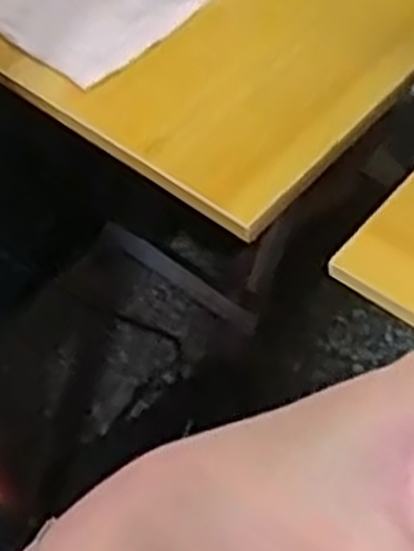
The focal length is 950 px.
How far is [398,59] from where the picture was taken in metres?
0.609

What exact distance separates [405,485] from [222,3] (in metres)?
0.507

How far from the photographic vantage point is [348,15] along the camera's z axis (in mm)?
642

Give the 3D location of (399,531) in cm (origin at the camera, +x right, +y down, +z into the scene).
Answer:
(4.3, 5.6, 21.7)

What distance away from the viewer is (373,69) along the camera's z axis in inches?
23.90

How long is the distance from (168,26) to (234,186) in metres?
0.162

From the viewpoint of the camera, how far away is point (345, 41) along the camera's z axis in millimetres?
626

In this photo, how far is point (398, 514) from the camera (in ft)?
0.714

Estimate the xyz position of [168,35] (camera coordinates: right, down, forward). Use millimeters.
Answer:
(-27, -168, 647)

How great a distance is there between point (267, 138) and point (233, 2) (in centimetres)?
13.9

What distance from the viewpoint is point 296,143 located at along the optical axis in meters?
0.576

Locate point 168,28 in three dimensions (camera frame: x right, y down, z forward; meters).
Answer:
(-0.027, -0.174, 0.653)

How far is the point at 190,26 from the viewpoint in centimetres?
65.1

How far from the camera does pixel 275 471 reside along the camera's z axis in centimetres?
23.1

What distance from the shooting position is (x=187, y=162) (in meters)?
0.570
